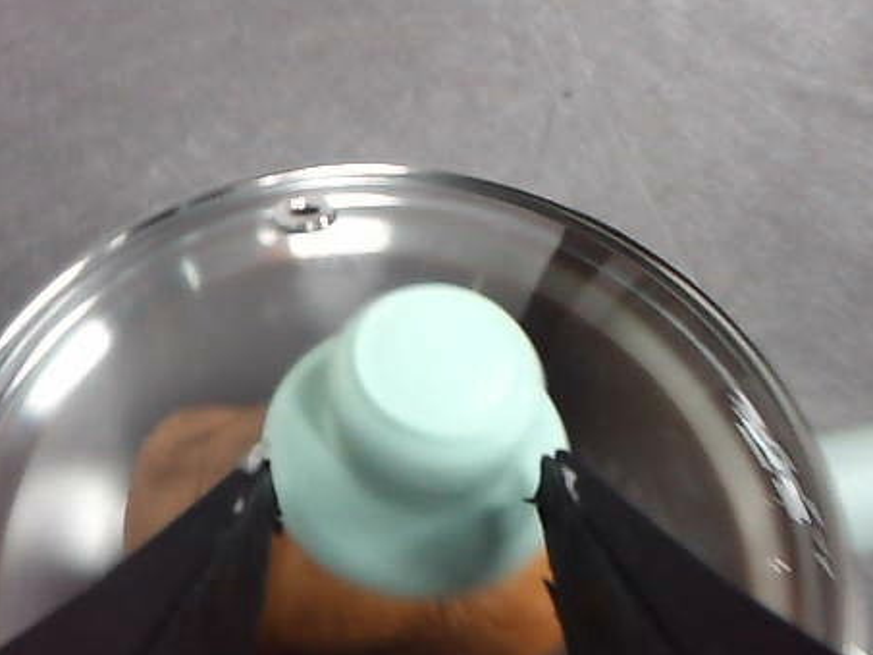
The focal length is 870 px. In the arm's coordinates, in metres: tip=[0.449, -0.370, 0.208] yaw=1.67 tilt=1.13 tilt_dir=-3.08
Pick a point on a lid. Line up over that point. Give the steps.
Lid: at (191, 309)
Where the gripper would land: (409, 449)
Gap right in the picture ≈ -0.043 m
Gap up in the picture ≈ 0.049 m
Picture right, in the arm's axes = (cos(yaw), sin(yaw)) = (cos(1.67), sin(1.67)) = (-0.099, 0.995)
Picture up, in the arm's axes = (-sin(yaw), cos(yaw)) = (-0.995, -0.099)
Move = gap right * picture right + gap up * picture up = -0.043 * (-0.099, 0.995) + 0.049 * (-0.995, -0.099) = (-0.044, -0.048) m
Target = tip + move = (0.449, -0.370) + (-0.044, -0.048) = (0.405, -0.418) m
Distance to move = sqrt((-0.044)^2 + (-0.048)^2) = 0.065 m
Lined up before moving (within 0.02 m)? 0.065 >= 0.02, so no
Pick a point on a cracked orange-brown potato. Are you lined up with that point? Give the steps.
Cracked orange-brown potato: at (500, 627)
Where the gripper would land: (409, 449)
Gap right in the picture ≈ 0.018 m
Gap up in the picture ≈ -0.014 m
Picture right, in the arm's axes = (cos(yaw), sin(yaw)) = (cos(1.67), sin(1.67)) = (-0.099, 0.995)
Picture up, in the arm's axes = (-sin(yaw), cos(yaw)) = (-0.995, -0.099)
Move = gap right * picture right + gap up * picture up = 0.018 * (-0.099, 0.995) + (-0.014) * (-0.995, -0.099) = (0.012, 0.019) m
Target = tip + move = (0.449, -0.370) + (0.012, 0.019) = (0.461, -0.351) m
Distance to move = sqrt(0.012^2 + 0.019^2) = 0.022 m
Lined up (within 0.02 m)? 0.022 >= 0.02, so no
